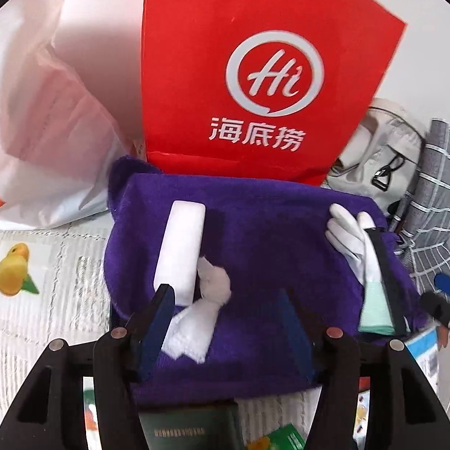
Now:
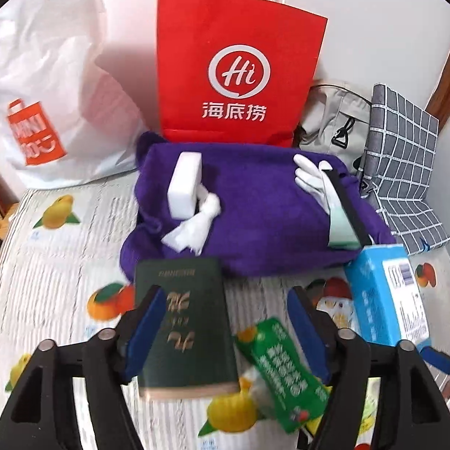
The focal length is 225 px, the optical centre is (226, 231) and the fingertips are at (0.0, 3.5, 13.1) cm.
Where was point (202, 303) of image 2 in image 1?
out of view
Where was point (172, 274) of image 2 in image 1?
[175, 434]
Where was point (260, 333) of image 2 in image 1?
[274, 445]
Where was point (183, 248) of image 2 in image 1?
[180, 356]
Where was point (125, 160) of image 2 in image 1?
[93, 201]
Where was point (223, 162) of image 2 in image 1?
[234, 205]
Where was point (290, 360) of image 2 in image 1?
out of view
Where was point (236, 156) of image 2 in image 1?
[252, 198]
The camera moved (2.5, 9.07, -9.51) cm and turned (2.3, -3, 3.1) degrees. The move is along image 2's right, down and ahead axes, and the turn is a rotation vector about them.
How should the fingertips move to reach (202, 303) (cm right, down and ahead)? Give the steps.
Same point in image 1: out of view, so can't triangulate
Depth by eye ≈ 17.2 cm
Right of the camera ≈ -1.9 cm
Down from the camera ≈ 5.7 cm
From the fingertips = (right, down, depth) − fingertips = (-1.9, 5.7, 17.2) − (0.0, 3.5, 13.1) = (-1.9, 2.2, 4.1) cm
If I closed now, would that point be between the fingertips? no
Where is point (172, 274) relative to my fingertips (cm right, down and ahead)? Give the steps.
Same point in image 1: (175, 434)
Lens distortion: too large to triangulate
Depth by eye ≈ 18.2 cm
Right of the camera ≈ -4.5 cm
Down from the camera ≈ 3.6 cm
From the fingertips = (right, down, depth) − fingertips = (-4.5, 3.6, 18.2) − (0.0, 3.5, 13.1) = (-4.5, 0.1, 5.1) cm
If I closed now, would that point be between the fingertips? no
